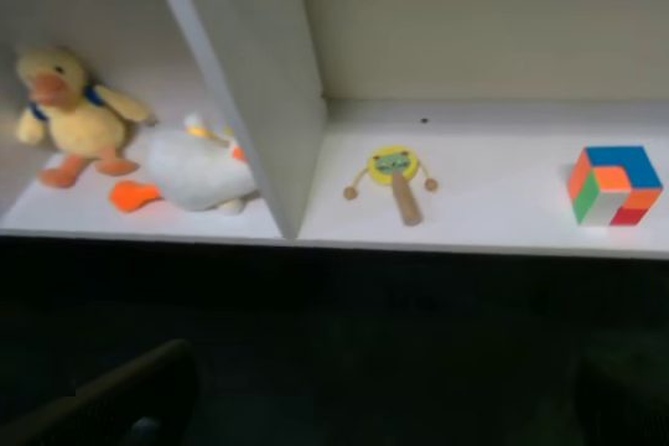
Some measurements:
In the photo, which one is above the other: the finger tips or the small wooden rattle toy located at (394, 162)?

the small wooden rattle toy located at (394, 162)

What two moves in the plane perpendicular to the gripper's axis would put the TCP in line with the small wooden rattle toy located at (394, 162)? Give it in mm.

2 to the left; 63 down

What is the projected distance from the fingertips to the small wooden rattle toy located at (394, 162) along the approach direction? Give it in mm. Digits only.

316

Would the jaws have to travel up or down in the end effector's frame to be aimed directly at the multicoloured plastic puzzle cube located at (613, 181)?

down

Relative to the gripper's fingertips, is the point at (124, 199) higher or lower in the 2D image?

higher

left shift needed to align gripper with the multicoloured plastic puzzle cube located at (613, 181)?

no

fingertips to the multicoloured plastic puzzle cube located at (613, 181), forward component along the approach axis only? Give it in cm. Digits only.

23.3

